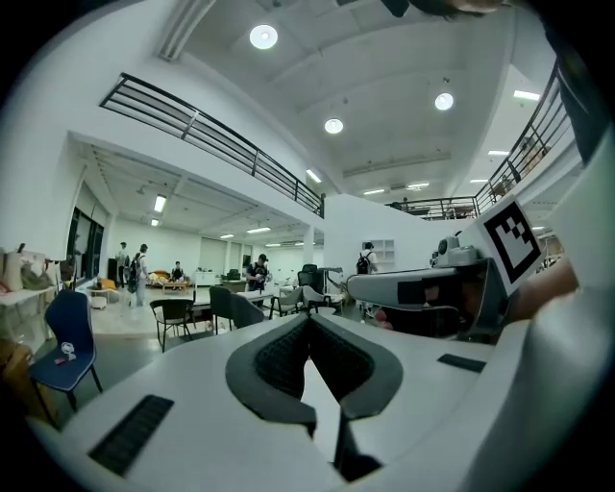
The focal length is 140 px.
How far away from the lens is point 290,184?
430.0 cm

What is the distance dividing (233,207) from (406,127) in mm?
6878

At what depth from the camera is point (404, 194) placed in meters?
7.891

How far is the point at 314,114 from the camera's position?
425.2 cm

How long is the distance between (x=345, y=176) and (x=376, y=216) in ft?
14.627

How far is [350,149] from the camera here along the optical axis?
19.236ft

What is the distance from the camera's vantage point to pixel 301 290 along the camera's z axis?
7.626 ft

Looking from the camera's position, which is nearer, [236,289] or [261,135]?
[261,135]

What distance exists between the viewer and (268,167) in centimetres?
353.0

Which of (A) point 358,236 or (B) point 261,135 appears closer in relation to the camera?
(B) point 261,135

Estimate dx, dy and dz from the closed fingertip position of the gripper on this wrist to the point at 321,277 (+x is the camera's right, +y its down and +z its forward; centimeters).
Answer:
(31.0, 74.2, 317.6)

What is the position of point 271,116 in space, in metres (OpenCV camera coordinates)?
(-1.006, -3.519, 3.254)

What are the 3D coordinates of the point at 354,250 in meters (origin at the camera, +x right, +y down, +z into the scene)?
(1.503, 0.247, 4.583)

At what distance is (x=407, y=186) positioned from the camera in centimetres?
741.0

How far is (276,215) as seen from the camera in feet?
15.085

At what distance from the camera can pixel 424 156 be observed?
5.333m

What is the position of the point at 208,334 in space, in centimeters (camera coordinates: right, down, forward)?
(-154.7, 143.8, 178.4)

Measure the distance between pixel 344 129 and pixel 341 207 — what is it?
3187mm

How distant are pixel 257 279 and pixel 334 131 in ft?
15.990

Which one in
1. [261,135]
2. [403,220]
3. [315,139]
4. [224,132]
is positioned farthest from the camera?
[315,139]

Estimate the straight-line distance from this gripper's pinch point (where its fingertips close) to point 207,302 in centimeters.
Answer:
267.0

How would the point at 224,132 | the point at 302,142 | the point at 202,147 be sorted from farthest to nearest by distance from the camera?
the point at 302,142
the point at 224,132
the point at 202,147

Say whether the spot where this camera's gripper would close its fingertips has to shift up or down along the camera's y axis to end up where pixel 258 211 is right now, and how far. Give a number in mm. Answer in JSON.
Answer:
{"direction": "up", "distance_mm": 912}

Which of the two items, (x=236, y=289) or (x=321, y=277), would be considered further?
(x=236, y=289)

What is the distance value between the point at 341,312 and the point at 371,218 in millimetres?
3032

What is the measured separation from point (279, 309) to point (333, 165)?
6.911 metres

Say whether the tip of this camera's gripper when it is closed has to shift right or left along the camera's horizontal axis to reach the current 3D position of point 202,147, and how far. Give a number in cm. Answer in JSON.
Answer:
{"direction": "left", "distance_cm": 194.4}
